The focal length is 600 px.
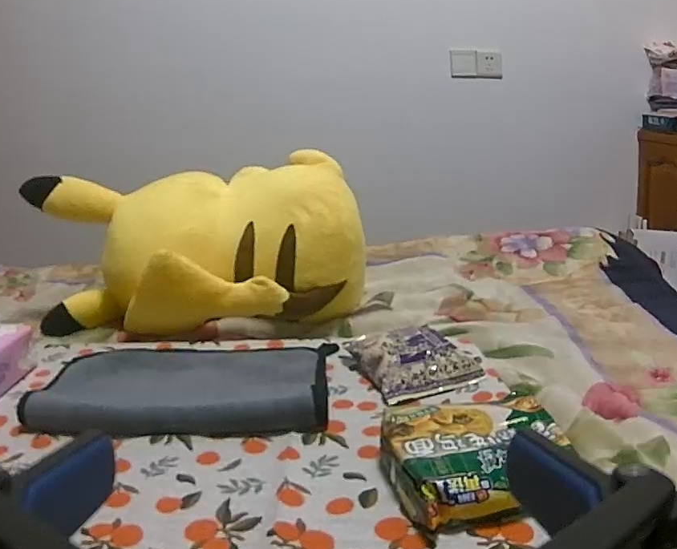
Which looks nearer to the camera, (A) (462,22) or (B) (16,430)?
(B) (16,430)

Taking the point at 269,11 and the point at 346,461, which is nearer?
the point at 346,461

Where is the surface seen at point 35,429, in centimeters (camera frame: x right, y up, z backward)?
(-29.1, -14.8, -50.6)

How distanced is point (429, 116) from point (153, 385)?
1.478 m

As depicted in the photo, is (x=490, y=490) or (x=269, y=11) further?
(x=269, y=11)

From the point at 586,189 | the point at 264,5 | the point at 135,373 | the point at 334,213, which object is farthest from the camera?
the point at 586,189

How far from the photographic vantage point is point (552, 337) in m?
0.744

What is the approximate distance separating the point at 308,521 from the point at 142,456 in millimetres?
169

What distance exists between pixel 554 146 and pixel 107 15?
153.2cm

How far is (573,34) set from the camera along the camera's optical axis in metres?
1.763

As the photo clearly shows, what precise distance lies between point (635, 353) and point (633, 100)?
4.818 feet

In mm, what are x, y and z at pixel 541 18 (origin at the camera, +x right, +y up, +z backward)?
(674, 848, -1750)

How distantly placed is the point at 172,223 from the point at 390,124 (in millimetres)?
1184

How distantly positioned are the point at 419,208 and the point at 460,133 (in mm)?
281

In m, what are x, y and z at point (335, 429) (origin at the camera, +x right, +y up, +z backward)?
(-0.002, -0.141, -0.528)

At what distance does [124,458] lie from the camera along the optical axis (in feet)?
1.550

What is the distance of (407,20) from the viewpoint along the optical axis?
1.751 meters

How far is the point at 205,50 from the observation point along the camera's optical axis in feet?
5.753

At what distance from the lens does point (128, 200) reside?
0.833 metres

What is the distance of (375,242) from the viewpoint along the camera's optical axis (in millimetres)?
1941

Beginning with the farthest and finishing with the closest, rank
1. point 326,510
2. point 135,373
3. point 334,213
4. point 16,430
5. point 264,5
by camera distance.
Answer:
point 264,5 > point 334,213 > point 135,373 > point 16,430 > point 326,510

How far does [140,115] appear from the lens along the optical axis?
1.797 meters

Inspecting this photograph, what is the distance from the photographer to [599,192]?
1906mm
